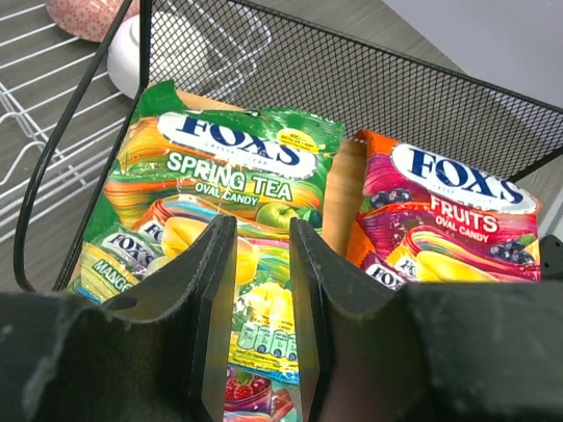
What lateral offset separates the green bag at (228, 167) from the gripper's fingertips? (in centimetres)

2.0 centimetres left

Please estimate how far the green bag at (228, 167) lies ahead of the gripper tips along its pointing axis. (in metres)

0.070 metres

